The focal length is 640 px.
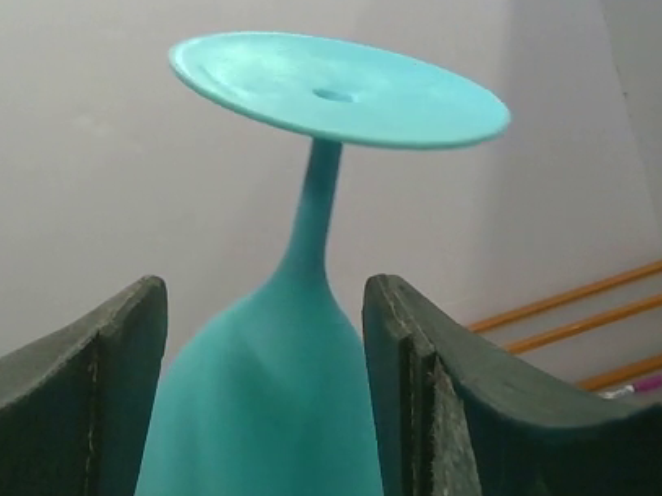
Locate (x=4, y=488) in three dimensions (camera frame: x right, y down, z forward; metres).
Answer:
(-0.034, 0.025, 0.066)

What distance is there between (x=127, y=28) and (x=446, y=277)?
0.516m

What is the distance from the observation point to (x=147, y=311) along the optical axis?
0.134 meters

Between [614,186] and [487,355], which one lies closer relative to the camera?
[487,355]

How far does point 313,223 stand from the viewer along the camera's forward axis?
0.158 metres

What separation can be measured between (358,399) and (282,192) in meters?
0.654

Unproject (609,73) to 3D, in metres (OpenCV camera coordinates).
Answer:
(0.360, -0.226, 0.831)

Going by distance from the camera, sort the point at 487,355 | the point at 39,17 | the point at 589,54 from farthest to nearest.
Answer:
the point at 589,54 > the point at 39,17 > the point at 487,355

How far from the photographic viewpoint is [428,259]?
859 mm

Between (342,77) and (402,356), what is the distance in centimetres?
6.8

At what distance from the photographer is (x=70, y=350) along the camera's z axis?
93 millimetres

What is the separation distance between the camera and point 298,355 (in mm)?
170

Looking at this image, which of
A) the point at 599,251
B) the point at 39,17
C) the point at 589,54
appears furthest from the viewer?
the point at 599,251

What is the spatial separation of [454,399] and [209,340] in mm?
108

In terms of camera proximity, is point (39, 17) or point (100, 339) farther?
point (39, 17)

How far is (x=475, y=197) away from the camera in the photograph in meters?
0.848

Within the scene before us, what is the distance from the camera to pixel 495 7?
2.605 ft

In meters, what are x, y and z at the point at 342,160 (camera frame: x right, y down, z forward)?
(0.014, -0.113, 0.816)

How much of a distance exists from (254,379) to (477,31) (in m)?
0.728

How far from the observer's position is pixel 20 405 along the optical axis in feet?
0.234

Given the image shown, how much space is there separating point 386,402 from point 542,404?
62mm

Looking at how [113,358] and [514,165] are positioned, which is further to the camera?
[514,165]

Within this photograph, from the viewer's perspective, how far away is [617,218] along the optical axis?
0.880 metres
